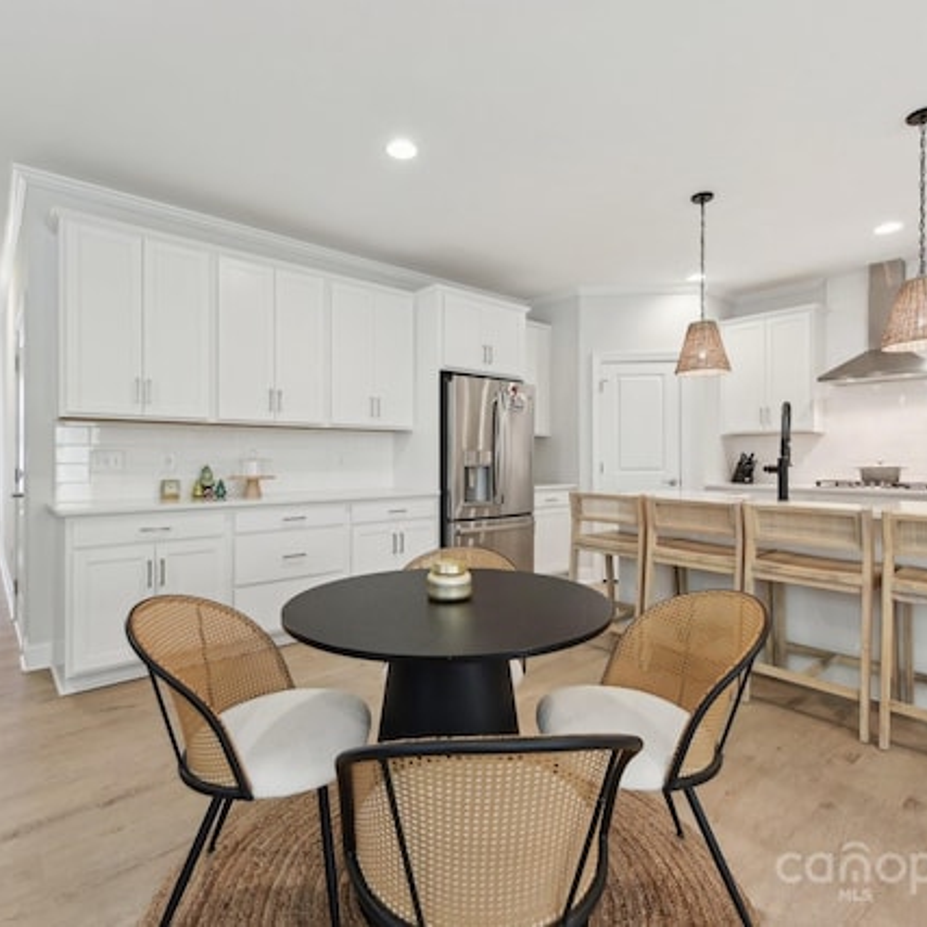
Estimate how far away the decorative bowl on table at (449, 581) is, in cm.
179.1
